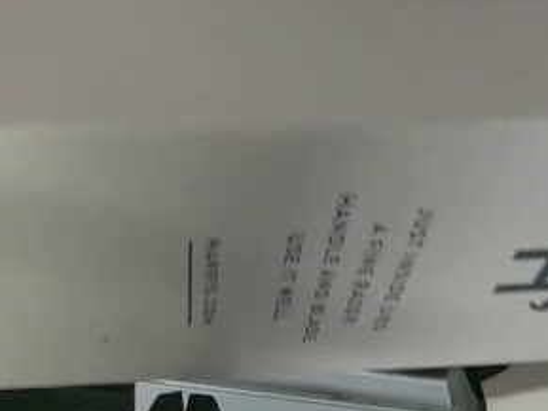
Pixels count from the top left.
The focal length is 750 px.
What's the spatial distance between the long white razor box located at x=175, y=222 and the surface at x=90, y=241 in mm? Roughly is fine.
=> 11 mm
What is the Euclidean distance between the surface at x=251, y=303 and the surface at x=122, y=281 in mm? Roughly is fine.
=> 19 mm
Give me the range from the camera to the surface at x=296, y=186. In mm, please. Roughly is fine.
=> 92 mm
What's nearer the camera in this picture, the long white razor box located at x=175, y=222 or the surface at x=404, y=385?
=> the long white razor box located at x=175, y=222
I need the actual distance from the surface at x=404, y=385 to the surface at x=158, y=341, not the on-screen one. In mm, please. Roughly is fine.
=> 113 mm
